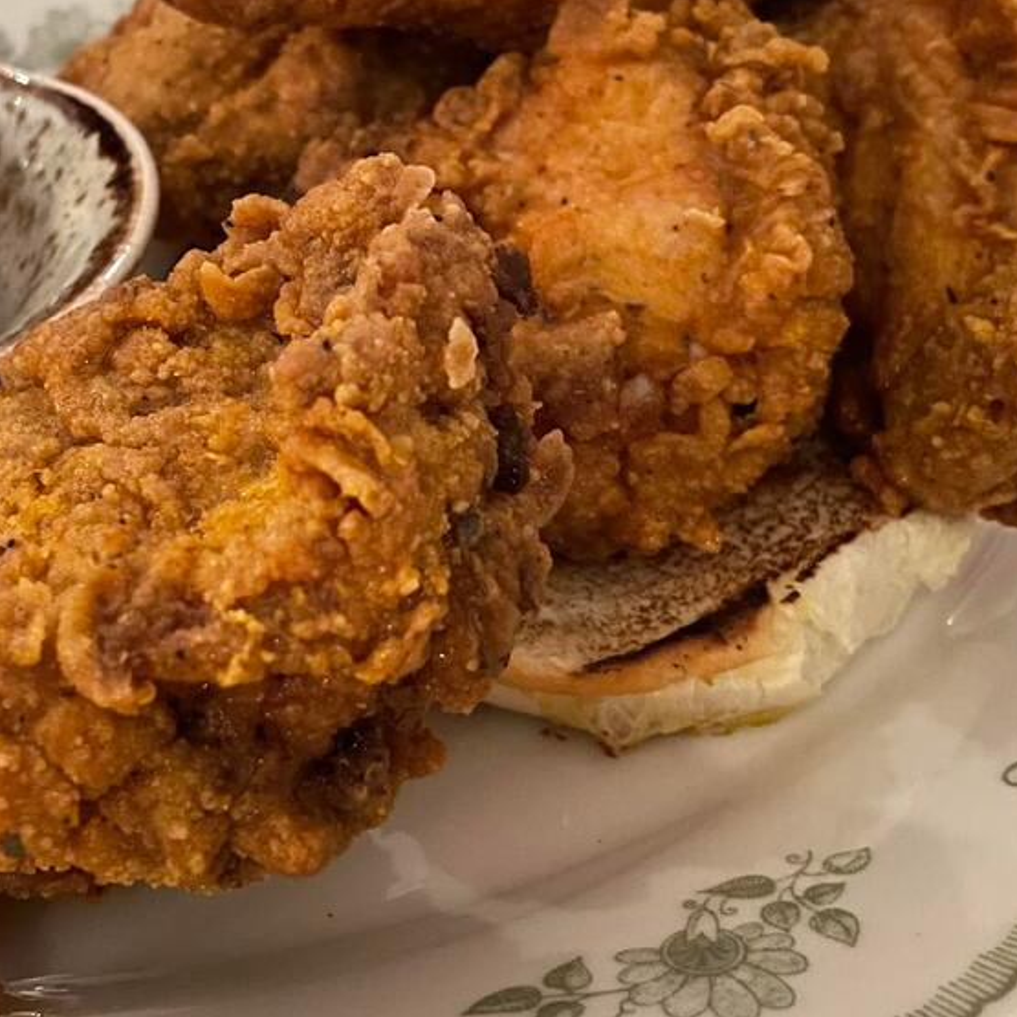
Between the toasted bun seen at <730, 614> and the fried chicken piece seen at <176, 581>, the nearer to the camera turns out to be the fried chicken piece.
